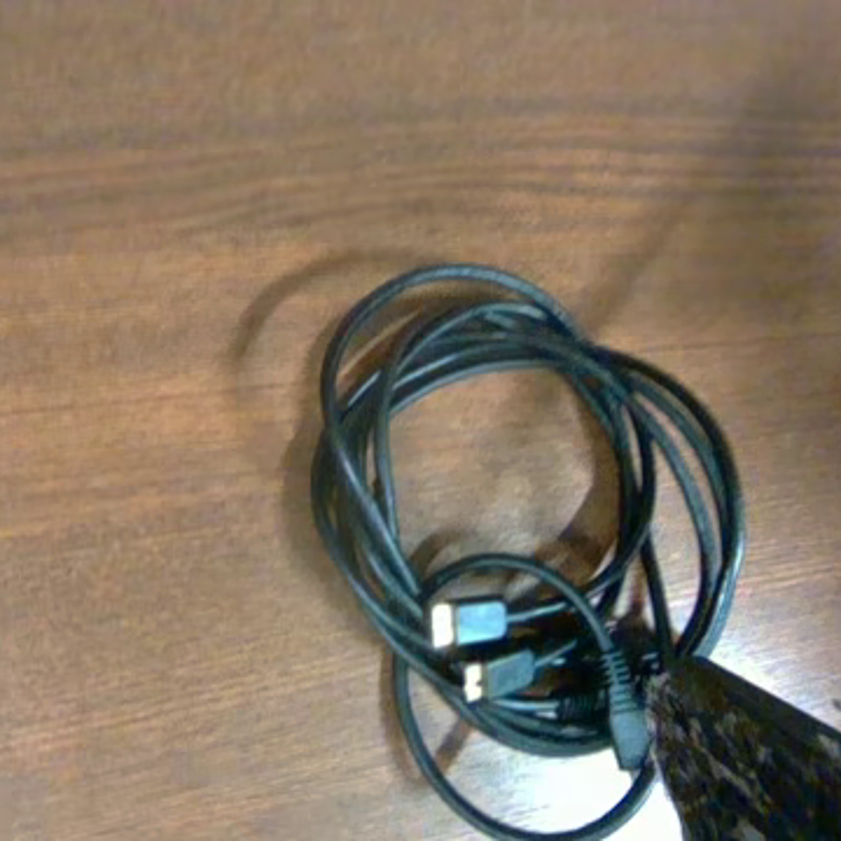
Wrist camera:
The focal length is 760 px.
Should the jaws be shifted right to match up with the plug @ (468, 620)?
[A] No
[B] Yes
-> B
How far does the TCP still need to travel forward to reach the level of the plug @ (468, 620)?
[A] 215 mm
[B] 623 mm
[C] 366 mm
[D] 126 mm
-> D
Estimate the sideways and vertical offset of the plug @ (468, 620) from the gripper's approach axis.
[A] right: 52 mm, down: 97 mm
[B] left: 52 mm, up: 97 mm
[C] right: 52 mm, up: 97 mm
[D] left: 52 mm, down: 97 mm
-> A
